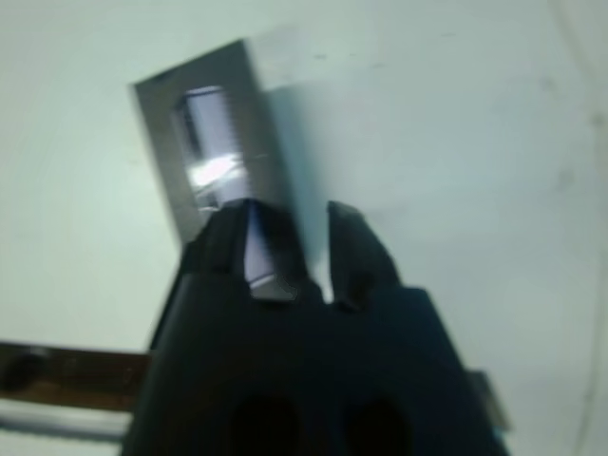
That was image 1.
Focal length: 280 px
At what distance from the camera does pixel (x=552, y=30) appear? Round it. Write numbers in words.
thirteen centimetres

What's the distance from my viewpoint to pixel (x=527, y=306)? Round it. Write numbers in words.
fifteen centimetres

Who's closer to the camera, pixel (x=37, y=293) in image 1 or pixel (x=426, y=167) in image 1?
pixel (x=426, y=167) in image 1

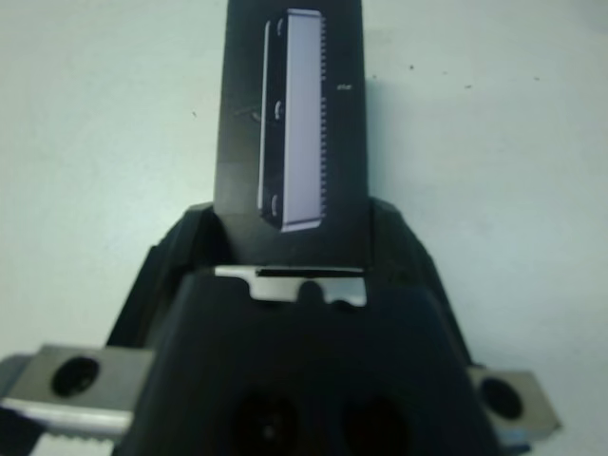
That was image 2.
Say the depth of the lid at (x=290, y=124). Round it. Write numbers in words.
ten centimetres

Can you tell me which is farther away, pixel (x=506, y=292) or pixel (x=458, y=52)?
pixel (x=458, y=52)

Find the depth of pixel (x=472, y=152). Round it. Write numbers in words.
fourteen centimetres

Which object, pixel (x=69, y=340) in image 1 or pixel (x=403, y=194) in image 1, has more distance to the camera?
pixel (x=69, y=340) in image 1

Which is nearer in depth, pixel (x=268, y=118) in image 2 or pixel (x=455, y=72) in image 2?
pixel (x=268, y=118) in image 2

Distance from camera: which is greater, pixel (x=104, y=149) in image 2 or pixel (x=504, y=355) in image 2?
pixel (x=104, y=149) in image 2

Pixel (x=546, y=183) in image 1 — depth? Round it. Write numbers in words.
fourteen centimetres

